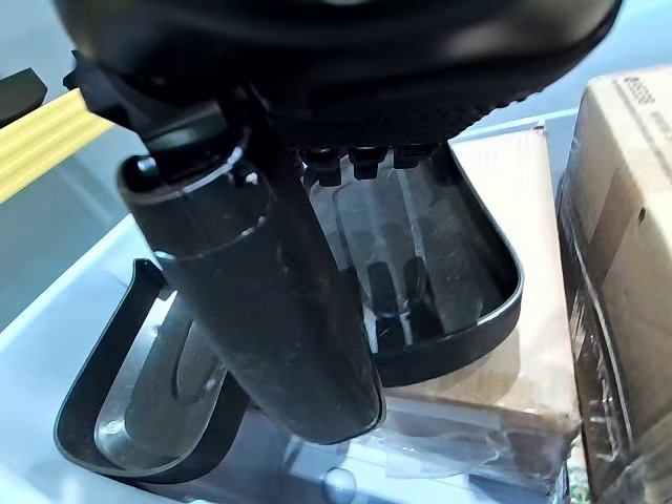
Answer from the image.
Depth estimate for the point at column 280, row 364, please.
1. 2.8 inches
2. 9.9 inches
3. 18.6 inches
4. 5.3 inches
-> 1.
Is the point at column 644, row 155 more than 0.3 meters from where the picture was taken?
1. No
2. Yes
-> 1.
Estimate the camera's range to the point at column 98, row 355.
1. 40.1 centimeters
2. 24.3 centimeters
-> 2.
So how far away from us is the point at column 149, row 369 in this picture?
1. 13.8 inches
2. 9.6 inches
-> 2.
